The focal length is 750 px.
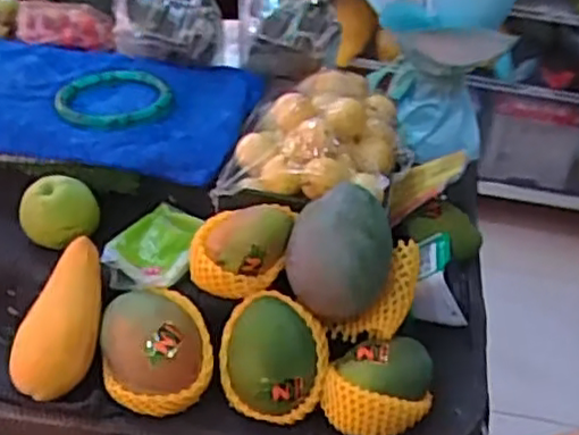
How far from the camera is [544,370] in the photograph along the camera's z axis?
2.14m

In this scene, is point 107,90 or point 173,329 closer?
point 173,329

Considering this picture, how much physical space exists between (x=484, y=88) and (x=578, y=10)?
1.112ft

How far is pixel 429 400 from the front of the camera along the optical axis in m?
0.80

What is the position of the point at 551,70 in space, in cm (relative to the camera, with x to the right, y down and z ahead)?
(83.1, -46.5, 237.1)

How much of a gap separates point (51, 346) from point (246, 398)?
0.695 ft

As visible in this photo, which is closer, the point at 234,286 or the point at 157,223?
the point at 234,286

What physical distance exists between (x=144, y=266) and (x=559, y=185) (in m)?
1.92

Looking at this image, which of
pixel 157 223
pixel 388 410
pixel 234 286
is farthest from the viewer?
pixel 157 223

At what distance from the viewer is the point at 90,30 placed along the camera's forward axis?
1.22 meters

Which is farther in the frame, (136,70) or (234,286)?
(136,70)

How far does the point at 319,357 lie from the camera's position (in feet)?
2.62

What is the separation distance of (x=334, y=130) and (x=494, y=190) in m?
1.61

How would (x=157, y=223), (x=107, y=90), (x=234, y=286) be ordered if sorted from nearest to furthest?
(x=234, y=286) → (x=157, y=223) → (x=107, y=90)

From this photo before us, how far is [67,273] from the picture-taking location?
32.21 inches

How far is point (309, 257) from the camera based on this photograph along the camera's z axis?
31.32 inches

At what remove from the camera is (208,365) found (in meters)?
0.80

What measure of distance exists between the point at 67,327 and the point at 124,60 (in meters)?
0.50

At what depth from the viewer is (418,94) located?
48.76 inches

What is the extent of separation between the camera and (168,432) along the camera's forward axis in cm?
78.5

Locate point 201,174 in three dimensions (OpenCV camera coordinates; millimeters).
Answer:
(-107, -52, 936)

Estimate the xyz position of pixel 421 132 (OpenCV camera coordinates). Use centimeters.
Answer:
(22.0, -14.1, 124.9)

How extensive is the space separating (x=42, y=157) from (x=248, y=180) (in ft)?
0.83
